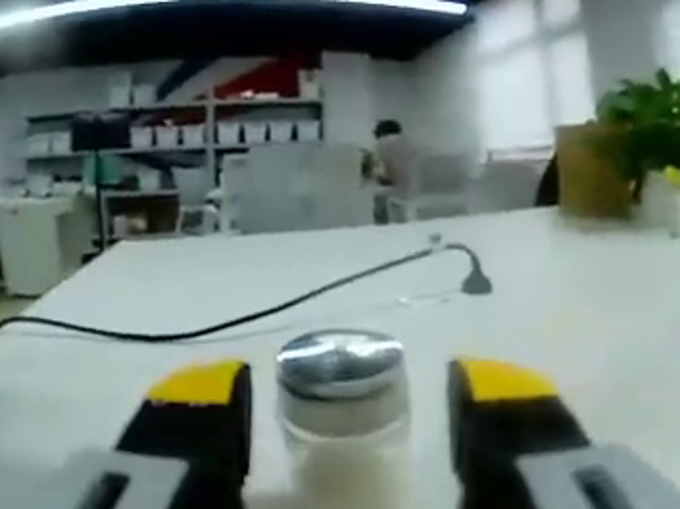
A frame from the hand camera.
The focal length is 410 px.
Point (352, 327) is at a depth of 0.4 m.
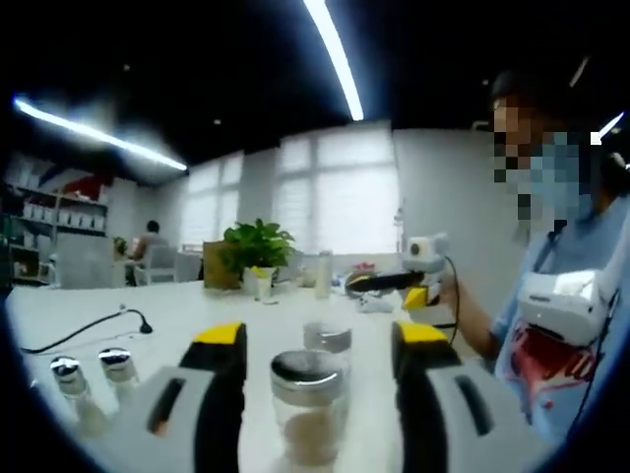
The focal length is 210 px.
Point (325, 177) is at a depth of 2.7 m.
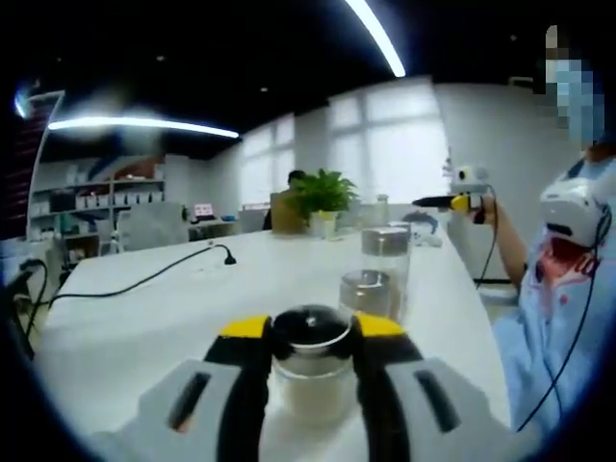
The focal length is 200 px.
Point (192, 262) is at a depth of 0.6 m.
